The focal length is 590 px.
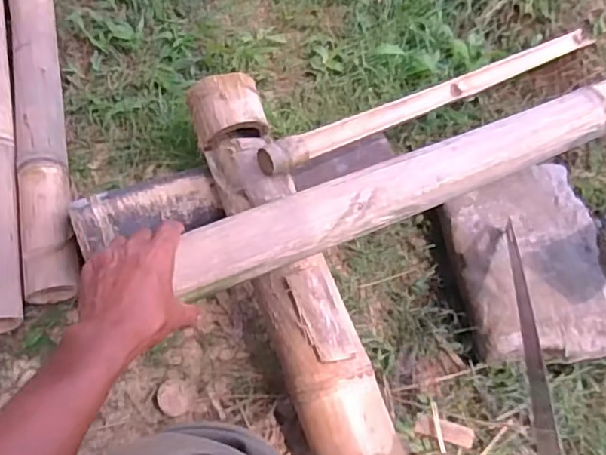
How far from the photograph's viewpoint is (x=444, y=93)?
81.6 cm

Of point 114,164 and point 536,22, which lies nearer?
point 114,164

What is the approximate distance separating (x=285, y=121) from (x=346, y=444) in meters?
0.489

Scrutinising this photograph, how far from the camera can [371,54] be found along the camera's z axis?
98.3 centimetres

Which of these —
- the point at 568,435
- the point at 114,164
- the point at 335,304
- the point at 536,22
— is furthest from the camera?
the point at 536,22

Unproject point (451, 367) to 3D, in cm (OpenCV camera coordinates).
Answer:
(18.5, 17.3, 77.8)

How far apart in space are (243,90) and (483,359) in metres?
0.446

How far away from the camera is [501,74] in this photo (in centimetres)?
90.2

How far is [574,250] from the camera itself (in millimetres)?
773

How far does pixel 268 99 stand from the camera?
0.948 meters

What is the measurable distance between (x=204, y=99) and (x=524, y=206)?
1.448ft

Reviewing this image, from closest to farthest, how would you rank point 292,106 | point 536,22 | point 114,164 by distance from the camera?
point 114,164
point 292,106
point 536,22

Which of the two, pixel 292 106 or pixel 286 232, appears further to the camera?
pixel 292 106

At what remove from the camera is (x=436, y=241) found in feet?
2.846

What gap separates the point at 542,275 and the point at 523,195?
0.110m

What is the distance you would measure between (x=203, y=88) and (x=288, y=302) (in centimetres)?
28.1

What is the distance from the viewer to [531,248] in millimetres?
784

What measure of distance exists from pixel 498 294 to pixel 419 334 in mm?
112

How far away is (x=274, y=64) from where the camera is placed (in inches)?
39.17

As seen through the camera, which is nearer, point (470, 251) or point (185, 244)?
point (185, 244)

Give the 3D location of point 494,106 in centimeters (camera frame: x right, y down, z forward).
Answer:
(31.1, -19.9, 98.0)

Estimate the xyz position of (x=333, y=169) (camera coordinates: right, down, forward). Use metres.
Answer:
(0.040, -0.079, 0.800)

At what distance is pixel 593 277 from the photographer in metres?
0.750
